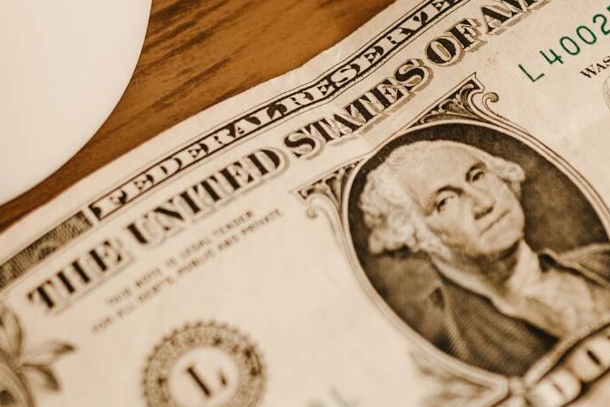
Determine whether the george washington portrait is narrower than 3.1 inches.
yes
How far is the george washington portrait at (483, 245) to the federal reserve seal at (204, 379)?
about 1.8 inches
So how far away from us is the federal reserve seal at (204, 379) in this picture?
about 8.5 inches
